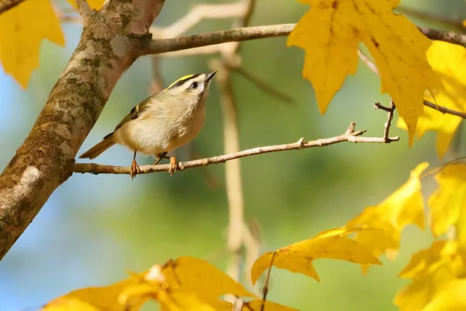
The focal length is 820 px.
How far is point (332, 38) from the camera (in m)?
0.342
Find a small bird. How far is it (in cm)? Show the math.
Location: (161, 121)
Edges: (79, 157), (216, 71)
Span in pixels = √((216 - 79)² + (157 - 71)²) = 162 px
True span ≈ 9.7 cm
Distance from the camera = focal length · true span / span in pixels = 820 · 9.7 / 162 = 49.1 cm
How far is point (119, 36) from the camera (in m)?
0.346
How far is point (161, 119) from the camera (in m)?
0.491
